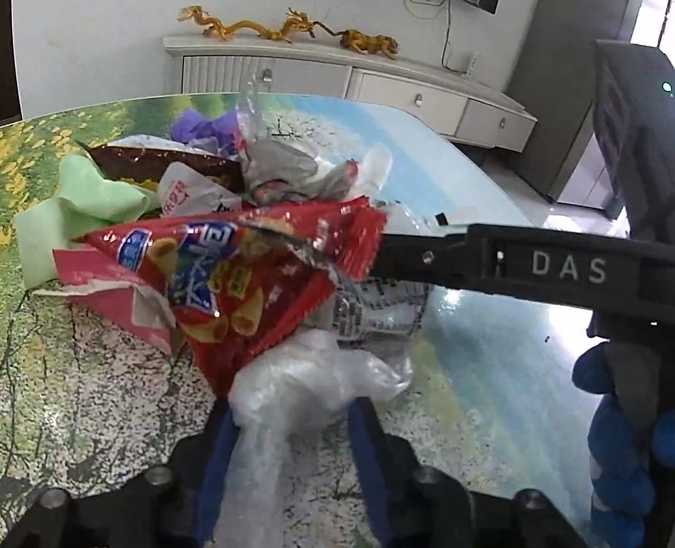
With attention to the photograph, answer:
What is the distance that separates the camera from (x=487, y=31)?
4.987 ft

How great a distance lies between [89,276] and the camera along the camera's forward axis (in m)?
0.123

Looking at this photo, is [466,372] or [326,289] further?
[466,372]

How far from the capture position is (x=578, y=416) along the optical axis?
0.164 m

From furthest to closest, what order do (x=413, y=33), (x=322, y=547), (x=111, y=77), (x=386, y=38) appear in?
(x=413, y=33) > (x=386, y=38) > (x=111, y=77) > (x=322, y=547)

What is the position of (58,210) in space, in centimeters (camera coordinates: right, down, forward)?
(-12.3, -3.3, 12.7)

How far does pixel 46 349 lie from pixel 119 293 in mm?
51

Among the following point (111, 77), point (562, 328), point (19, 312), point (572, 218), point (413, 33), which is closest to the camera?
point (19, 312)

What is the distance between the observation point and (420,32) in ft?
4.666

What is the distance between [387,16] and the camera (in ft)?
4.302

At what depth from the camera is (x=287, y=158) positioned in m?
0.203

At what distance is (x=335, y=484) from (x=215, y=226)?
0.097 metres

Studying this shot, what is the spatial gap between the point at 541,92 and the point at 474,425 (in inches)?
85.77

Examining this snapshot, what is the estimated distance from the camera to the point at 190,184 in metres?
0.163

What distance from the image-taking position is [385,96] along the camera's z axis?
130.2 cm

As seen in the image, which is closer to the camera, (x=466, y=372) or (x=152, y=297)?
(x=152, y=297)

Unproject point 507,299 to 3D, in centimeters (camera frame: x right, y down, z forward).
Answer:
(11.1, 1.4, 21.8)

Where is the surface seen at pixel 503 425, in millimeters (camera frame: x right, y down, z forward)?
(81, 69, 149)

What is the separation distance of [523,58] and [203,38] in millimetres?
1766

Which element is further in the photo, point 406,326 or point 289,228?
point 406,326

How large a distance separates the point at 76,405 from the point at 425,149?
37.7 centimetres

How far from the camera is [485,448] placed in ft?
0.455

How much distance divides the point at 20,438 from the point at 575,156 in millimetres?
2169
